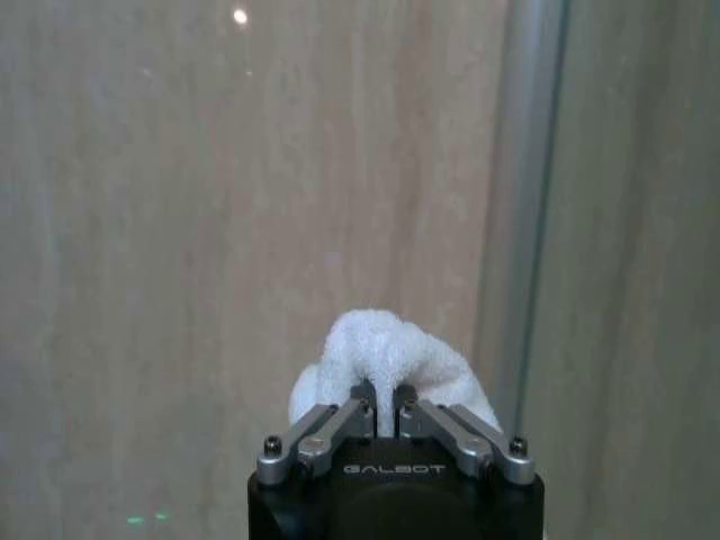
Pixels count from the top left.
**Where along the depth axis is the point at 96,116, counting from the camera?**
11.3 inches.

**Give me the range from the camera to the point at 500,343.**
14.1 inches.

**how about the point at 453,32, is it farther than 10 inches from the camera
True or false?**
True.

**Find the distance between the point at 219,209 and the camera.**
12.2 inches.

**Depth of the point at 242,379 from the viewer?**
13.1 inches.

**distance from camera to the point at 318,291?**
13.2 inches.

